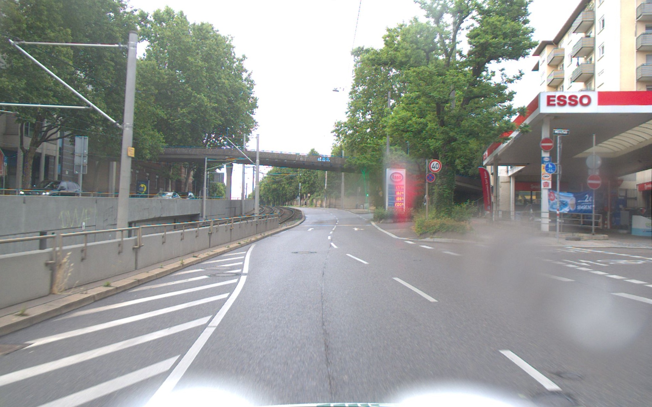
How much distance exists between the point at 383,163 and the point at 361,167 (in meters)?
2.22

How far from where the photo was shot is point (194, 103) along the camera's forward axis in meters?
65.5

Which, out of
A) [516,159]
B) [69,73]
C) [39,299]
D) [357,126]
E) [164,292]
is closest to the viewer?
[39,299]

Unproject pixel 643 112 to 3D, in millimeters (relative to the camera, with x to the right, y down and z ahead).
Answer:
(14017, -3763, 24667)

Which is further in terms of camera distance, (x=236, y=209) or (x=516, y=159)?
(x=236, y=209)

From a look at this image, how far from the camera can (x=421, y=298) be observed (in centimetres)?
892

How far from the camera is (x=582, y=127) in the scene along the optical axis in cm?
2931

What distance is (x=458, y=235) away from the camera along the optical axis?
23155 mm

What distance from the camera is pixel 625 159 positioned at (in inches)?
1624

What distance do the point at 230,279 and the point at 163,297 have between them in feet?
8.20

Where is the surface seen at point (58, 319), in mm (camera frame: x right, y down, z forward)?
(-3700, 1545, 7439)

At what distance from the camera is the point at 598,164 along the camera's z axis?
1762 inches

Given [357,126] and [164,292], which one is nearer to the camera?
[164,292]

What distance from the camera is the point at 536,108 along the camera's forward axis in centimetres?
2635

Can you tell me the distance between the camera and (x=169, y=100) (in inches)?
2681

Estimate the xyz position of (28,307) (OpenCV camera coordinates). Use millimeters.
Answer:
(-4081, 1375, 7387)

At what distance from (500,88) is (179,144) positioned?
49.3m

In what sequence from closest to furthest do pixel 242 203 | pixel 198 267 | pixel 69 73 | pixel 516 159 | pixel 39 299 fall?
pixel 39 299
pixel 198 267
pixel 69 73
pixel 516 159
pixel 242 203

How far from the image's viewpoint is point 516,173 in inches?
2054

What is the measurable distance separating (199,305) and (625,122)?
2665 cm

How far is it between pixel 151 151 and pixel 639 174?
47.6 m

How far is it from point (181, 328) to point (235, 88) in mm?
69715

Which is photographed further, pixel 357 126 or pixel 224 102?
pixel 224 102
